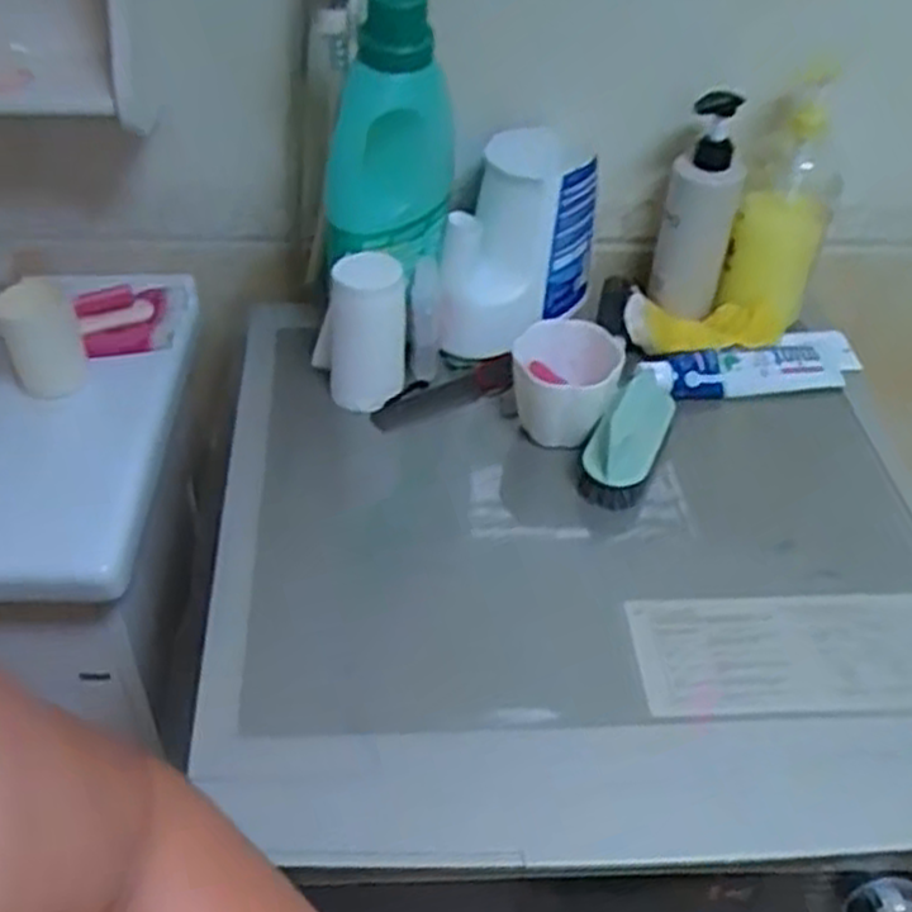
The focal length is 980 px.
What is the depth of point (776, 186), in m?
0.89
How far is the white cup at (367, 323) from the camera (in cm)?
89.0
